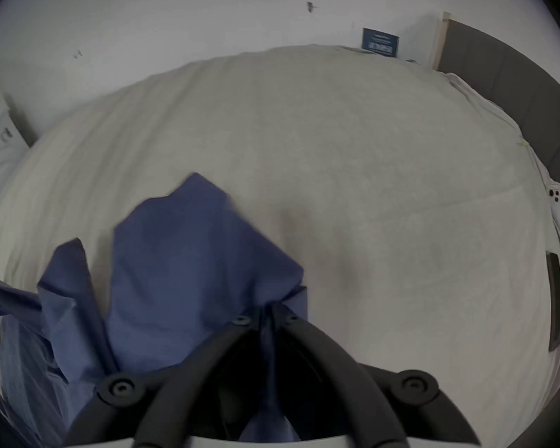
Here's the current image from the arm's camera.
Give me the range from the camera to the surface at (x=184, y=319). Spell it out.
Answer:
eleven centimetres
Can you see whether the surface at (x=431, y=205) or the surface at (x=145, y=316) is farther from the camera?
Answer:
the surface at (x=431, y=205)
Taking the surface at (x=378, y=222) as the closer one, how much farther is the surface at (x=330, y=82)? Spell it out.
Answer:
fourteen centimetres
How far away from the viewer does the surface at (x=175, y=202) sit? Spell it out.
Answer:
fifteen centimetres
